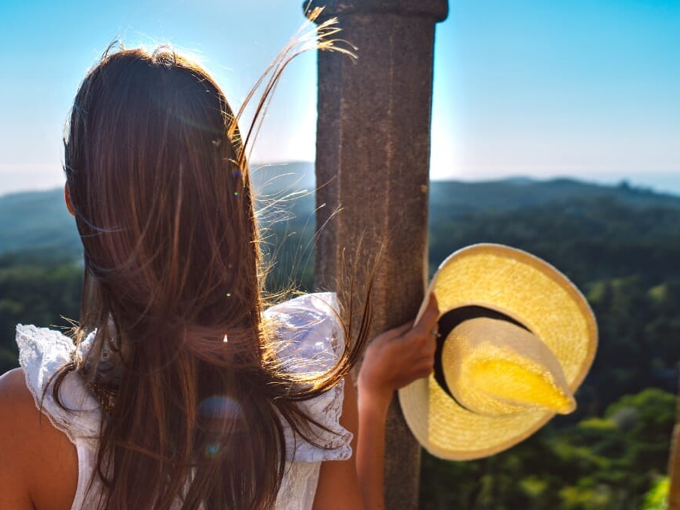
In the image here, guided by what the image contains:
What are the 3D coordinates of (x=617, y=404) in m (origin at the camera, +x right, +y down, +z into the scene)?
(2.98, 1.62, 9.22)

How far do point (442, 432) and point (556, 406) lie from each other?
0.24 metres

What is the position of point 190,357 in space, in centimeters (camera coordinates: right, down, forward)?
(-18, 12, 94)

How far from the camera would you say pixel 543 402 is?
1.50 m

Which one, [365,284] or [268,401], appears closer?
[268,401]

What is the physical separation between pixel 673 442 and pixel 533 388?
2.96 m

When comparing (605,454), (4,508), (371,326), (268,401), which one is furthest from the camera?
(605,454)

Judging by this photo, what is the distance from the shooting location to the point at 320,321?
1.14 metres

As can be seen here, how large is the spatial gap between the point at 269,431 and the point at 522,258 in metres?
0.80

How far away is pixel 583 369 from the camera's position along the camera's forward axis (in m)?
1.69

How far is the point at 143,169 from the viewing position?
0.86 meters

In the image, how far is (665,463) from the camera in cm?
773

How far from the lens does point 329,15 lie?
1545mm

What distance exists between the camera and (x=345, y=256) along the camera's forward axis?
160 centimetres

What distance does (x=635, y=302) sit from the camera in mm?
10429

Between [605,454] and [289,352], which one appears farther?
[605,454]

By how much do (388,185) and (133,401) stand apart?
81 centimetres

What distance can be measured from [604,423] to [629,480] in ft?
3.95

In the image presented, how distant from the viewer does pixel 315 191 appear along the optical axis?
1592 millimetres

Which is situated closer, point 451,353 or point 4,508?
point 4,508

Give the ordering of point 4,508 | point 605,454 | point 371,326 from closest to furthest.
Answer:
point 4,508 < point 371,326 < point 605,454

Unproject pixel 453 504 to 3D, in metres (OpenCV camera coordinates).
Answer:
(0.99, 2.22, 7.34)

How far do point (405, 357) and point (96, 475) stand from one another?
715 millimetres
